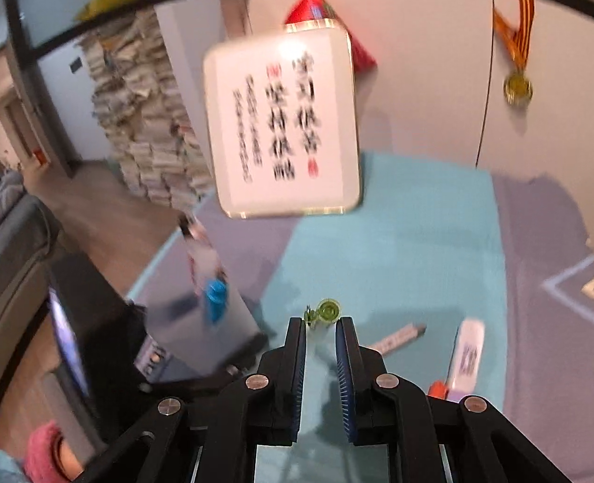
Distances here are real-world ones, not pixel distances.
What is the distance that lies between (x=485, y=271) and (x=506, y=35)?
44.0 centimetres

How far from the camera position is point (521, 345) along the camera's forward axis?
0.202 meters

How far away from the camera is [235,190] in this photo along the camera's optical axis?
0.395 meters

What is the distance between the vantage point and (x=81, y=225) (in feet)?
5.080

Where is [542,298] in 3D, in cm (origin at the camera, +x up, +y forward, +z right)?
(-6.0, 22.5, 26.4)

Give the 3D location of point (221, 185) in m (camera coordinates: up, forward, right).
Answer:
(0.079, 0.396, -0.107)

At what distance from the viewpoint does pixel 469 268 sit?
0.275 m

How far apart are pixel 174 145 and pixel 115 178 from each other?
1.234m

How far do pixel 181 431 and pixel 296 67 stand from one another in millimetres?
371

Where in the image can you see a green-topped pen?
(328, 312)

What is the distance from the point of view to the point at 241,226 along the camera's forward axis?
38.9cm

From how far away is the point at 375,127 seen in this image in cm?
61.3

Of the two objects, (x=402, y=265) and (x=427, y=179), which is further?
(x=427, y=179)

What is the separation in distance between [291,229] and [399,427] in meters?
0.317

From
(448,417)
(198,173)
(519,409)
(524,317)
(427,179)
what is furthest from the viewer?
(198,173)

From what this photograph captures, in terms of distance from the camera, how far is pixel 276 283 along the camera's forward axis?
1.029 ft

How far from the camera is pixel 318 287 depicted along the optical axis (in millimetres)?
300

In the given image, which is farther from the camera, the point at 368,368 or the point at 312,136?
the point at 312,136
